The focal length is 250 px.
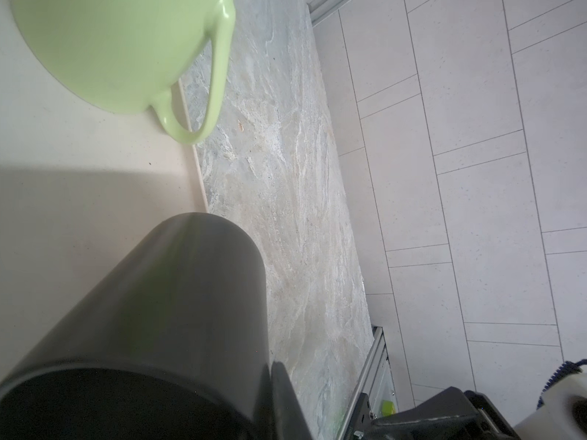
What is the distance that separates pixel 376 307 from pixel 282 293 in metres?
0.444

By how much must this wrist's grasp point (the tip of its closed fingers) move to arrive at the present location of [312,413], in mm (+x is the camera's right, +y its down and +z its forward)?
(37, 170, 212)

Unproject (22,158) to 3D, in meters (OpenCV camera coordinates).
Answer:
(-0.135, -0.029, 0.106)

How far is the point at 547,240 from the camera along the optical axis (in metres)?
0.509

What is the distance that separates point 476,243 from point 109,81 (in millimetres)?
642

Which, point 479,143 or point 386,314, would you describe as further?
point 386,314

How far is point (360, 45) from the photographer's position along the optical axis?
610 millimetres

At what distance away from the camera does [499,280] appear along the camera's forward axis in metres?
0.545

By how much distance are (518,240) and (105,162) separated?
66.1 cm

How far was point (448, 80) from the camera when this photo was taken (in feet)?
1.792

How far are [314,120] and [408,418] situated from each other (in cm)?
43.8

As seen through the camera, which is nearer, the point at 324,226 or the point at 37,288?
the point at 37,288

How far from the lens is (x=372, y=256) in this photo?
64.3 cm

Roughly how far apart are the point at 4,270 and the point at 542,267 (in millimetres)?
719

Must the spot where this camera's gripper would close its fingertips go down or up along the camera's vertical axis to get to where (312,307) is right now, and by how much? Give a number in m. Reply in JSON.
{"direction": "down", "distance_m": 0.061}

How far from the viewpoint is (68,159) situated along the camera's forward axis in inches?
4.84

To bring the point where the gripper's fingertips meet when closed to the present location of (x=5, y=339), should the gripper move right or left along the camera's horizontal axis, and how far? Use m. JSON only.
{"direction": "left", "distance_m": 0.113}

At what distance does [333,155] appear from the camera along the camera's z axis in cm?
55.1

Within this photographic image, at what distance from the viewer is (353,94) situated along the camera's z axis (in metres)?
0.625

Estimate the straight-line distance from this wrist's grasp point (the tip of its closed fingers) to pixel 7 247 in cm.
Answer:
12.6

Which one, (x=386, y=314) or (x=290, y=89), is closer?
(x=290, y=89)

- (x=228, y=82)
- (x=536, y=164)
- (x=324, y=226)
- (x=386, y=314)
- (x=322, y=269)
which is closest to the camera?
(x=228, y=82)

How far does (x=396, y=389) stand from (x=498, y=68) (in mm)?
679

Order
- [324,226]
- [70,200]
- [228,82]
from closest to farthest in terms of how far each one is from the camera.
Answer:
[70,200], [228,82], [324,226]

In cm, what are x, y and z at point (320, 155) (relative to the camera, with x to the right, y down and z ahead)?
(4.5, -11.0, 47.9)

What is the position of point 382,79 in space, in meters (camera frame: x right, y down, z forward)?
(0.189, -0.288, 0.596)

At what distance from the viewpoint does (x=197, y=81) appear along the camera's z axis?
22.9cm
